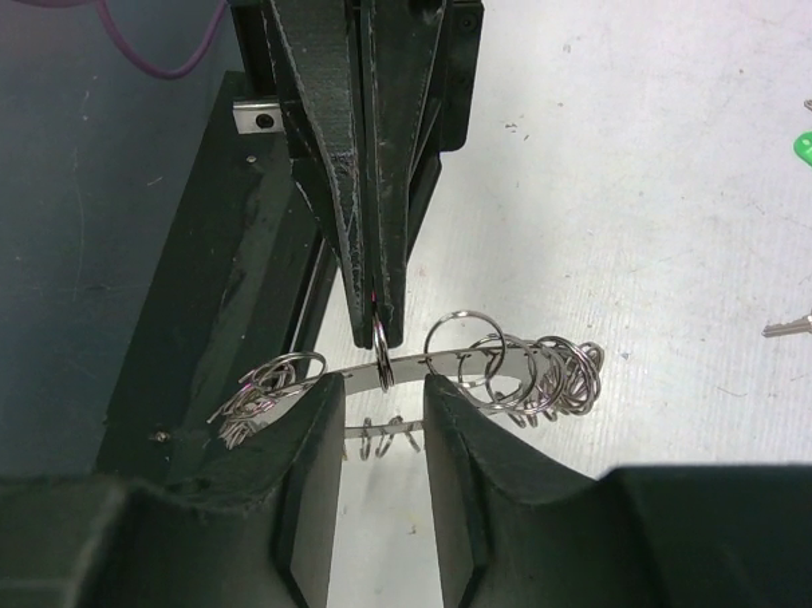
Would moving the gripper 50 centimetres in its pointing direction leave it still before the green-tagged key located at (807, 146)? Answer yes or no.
no
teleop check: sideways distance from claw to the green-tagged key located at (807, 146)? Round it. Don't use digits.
thirty centimetres right
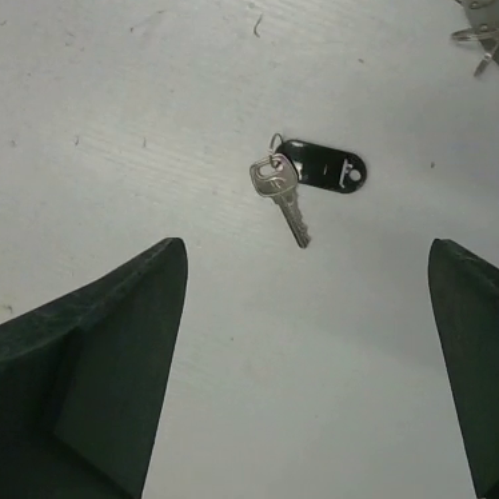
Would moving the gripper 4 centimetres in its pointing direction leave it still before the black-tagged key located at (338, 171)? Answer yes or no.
yes
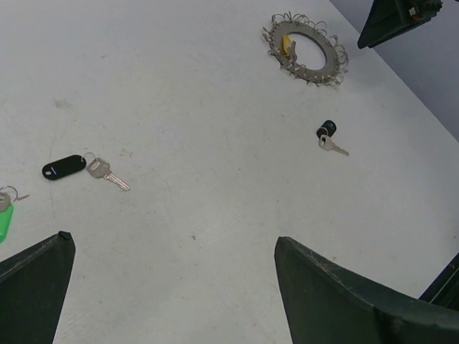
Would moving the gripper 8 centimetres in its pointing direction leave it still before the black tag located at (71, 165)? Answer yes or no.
yes
